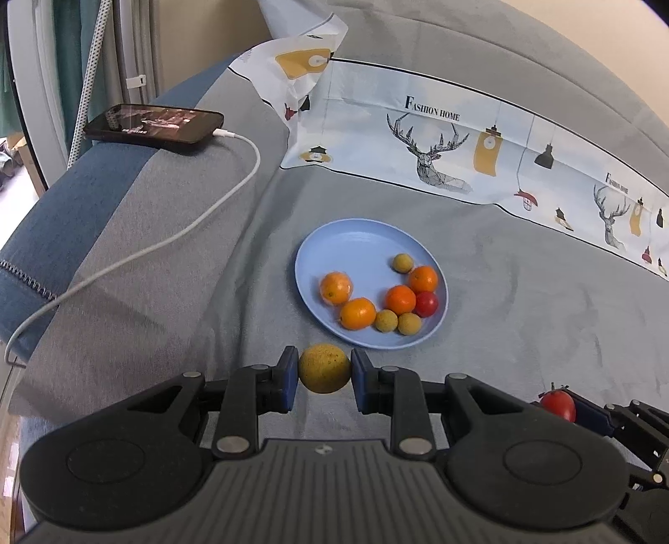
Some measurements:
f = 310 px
1. With +z pointing forward from the camera, does the phone located at 175,129 have the lesser z coordinate compared with the speckled yellow fruit located at 324,369?
no
2. Trimming the picture strip by strip from its top, does the phone located at 175,129 survive longer than the speckled yellow fruit located at 324,369?
no
3. If the phone located at 175,129 drifted to the left in the image, would it gain clearance from the speckled yellow fruit located at 324,369?
yes
4. Which side of the phone located at 175,129 do I nudge, left or right, so it ends up farther from the middle of the image?
right
